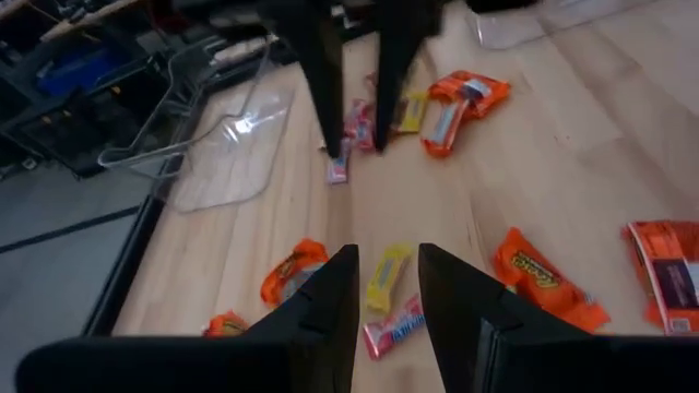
From the camera, how far is the point at 564,154?
A. 30 centimetres B. 115 centimetres C. 59 centimetres D. 224 centimetres
A.
Tell me which of the point at 602,281 and the point at 57,329 is more distant from the lens.
A. the point at 57,329 B. the point at 602,281
A.
Which is farther away in this picture, the point at 624,302 or the point at 104,269?
A. the point at 104,269 B. the point at 624,302
A.
Find the real distance, not the image one, between the point at 624,302 and the point at 564,154.
A. 8 centimetres B. 13 centimetres C. 5 centimetres
B.
